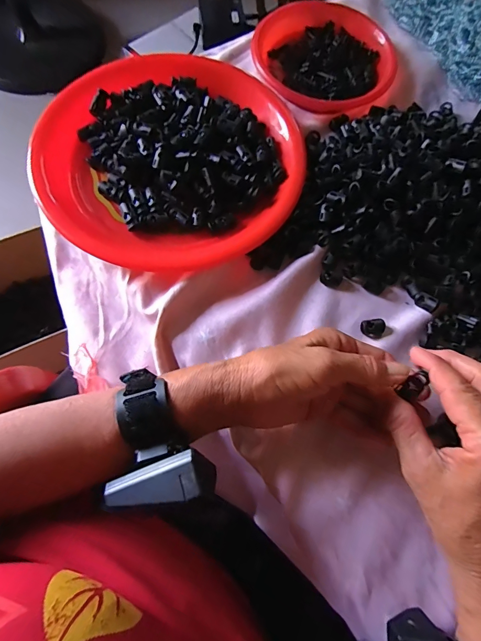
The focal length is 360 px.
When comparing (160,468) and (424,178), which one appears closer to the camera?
(160,468)

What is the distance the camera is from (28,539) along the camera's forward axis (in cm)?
24.1

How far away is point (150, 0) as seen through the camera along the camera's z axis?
1388mm

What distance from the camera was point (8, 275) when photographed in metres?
0.792

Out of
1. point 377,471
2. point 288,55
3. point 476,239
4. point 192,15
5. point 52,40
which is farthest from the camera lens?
point 52,40

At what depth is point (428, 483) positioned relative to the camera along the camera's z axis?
0.745 ft

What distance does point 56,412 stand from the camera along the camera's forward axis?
25.0 cm

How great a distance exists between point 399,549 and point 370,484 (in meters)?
0.049

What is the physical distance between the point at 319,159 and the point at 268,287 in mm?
150

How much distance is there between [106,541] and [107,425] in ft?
0.255

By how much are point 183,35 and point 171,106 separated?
0.436 meters

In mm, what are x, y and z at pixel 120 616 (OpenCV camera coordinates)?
(-63, 156, 191)

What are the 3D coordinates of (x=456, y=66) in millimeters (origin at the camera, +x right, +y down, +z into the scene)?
(257, -301, 432)

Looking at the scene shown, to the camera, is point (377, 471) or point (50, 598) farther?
point (377, 471)

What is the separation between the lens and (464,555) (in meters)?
0.212

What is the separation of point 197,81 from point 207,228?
0.588 ft

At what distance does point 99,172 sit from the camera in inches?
14.57

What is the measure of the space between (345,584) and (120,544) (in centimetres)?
16.4

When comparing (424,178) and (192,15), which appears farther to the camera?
(192,15)

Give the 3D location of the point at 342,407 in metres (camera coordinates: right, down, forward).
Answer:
(0.081, 0.069, 0.284)

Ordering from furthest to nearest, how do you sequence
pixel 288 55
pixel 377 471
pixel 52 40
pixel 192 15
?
pixel 52 40 → pixel 192 15 → pixel 288 55 → pixel 377 471

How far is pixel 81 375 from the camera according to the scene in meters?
0.325

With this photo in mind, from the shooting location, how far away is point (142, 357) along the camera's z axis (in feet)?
1.096
